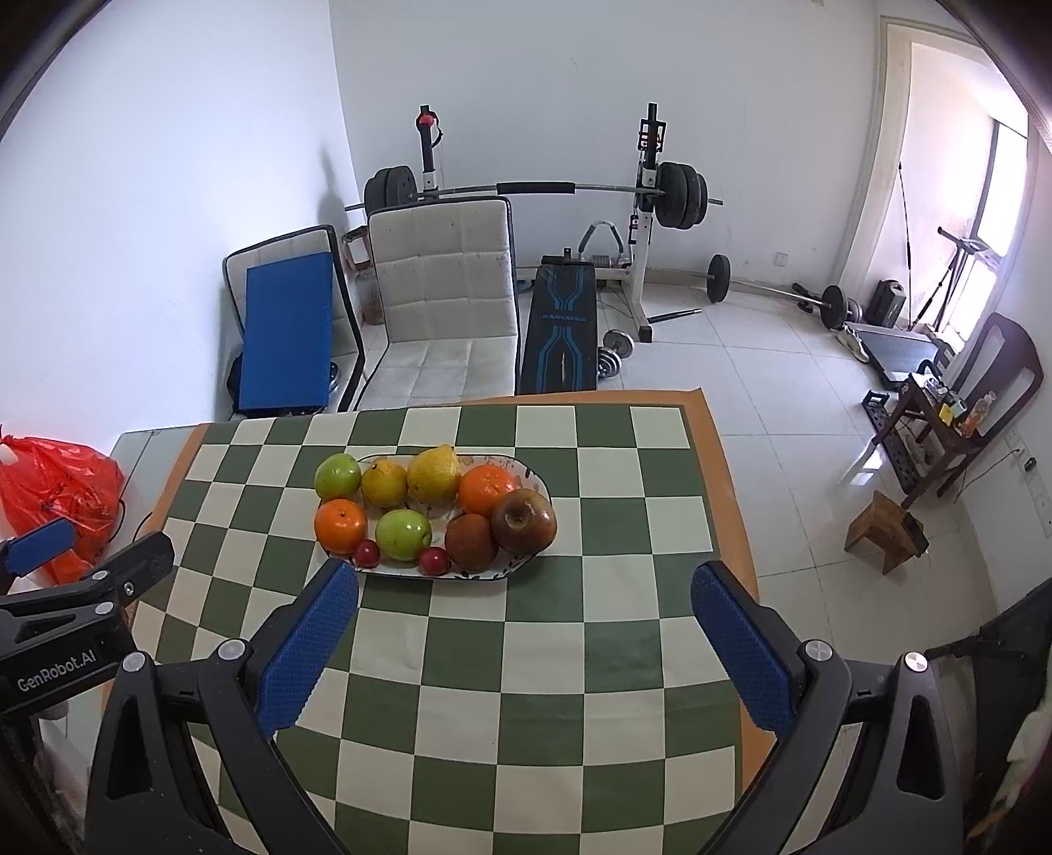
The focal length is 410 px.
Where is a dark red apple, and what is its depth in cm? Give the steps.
Position in the image: (524, 517)
Edge pixels: (508, 493), (538, 552)
Span in pixels = √((538 - 508)² + (552 - 493)²) = 66 px
Actual span ≈ 6.2 cm
Distance = focal length · actual span / span in pixels = 410 · 6.2 / 66 = 38.5 cm
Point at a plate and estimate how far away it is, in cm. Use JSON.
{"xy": [385, 568], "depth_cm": 39.7}
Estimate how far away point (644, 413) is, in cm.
54.8
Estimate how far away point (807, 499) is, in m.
1.226
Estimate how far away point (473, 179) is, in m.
1.746
